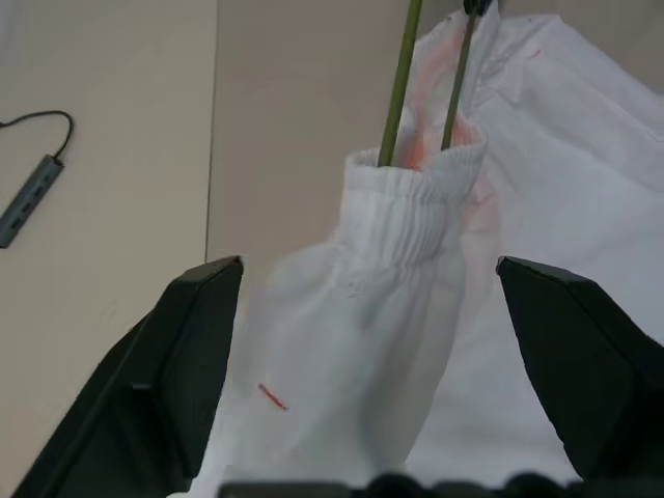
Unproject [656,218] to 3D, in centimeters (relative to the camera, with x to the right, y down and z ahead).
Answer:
(17.0, -1.6, 21.1)

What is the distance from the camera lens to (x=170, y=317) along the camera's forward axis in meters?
0.069

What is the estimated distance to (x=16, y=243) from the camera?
427 mm

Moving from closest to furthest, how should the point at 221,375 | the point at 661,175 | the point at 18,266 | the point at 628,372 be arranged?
1. the point at 628,372
2. the point at 221,375
3. the point at 661,175
4. the point at 18,266

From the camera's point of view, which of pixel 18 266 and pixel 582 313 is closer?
pixel 582 313

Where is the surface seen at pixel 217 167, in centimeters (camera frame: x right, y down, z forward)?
(-9.9, -7.0, 34.9)

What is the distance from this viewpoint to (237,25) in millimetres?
411

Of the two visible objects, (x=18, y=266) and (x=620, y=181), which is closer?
(x=620, y=181)

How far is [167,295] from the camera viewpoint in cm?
7.5

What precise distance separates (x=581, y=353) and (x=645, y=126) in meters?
0.222

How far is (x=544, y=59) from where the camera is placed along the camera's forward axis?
26.7 centimetres

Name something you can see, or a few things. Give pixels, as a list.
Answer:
- waistband [415,197]

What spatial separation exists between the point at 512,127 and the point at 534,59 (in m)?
0.054

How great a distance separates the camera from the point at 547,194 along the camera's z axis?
238 millimetres

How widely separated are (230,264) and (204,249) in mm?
234

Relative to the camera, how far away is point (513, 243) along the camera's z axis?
231mm

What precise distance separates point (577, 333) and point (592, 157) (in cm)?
20.6

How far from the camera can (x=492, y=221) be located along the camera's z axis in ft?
0.781
